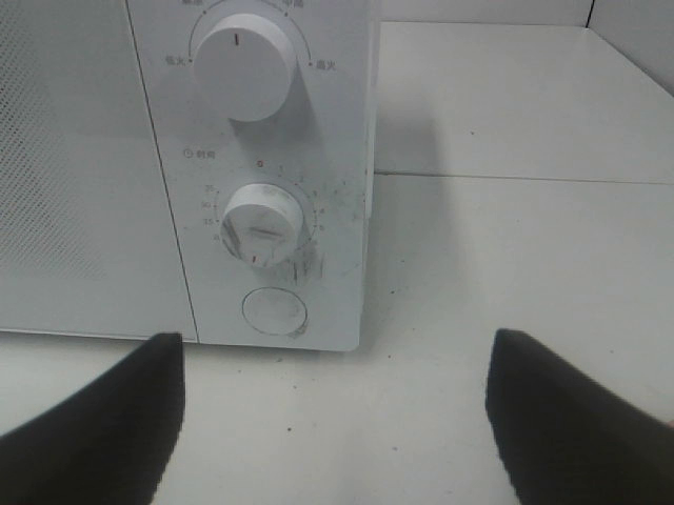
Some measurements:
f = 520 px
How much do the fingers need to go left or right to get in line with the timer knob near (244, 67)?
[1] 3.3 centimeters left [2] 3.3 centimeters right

[1] 3.3 centimeters left

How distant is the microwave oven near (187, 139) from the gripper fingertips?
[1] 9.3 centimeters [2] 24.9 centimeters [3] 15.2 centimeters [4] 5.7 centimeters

[3] 15.2 centimeters

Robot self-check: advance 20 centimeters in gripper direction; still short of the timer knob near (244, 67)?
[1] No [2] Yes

[1] No

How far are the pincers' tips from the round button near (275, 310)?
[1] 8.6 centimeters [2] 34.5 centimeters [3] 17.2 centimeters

[3] 17.2 centimeters

